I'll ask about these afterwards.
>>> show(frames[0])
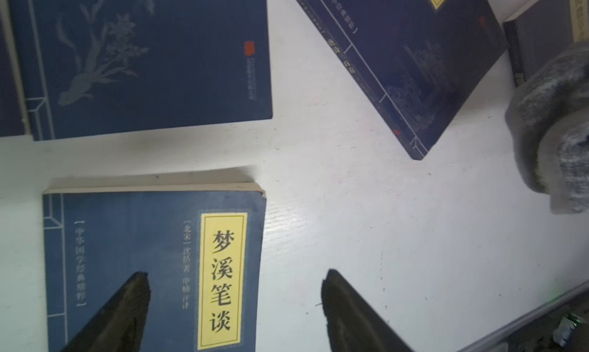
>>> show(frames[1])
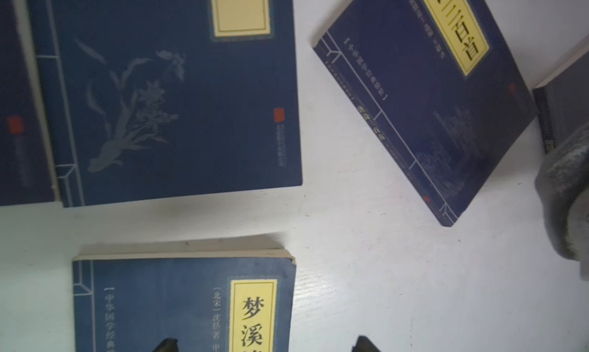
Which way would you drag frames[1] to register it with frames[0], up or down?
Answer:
up
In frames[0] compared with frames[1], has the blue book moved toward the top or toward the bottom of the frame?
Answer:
toward the top
